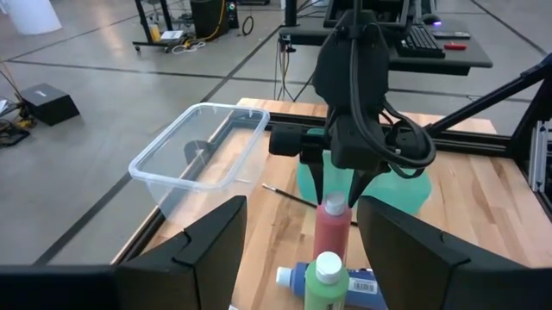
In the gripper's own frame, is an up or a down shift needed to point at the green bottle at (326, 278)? down
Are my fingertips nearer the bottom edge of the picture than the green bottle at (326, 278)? no
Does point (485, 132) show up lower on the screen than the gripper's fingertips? no
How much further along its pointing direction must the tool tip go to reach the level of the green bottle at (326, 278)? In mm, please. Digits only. 134
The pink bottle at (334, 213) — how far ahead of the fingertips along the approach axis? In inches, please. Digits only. 9
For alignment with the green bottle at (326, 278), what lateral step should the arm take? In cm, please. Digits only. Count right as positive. +4
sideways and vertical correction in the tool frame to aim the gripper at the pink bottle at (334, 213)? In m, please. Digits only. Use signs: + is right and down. +0.06, +0.14
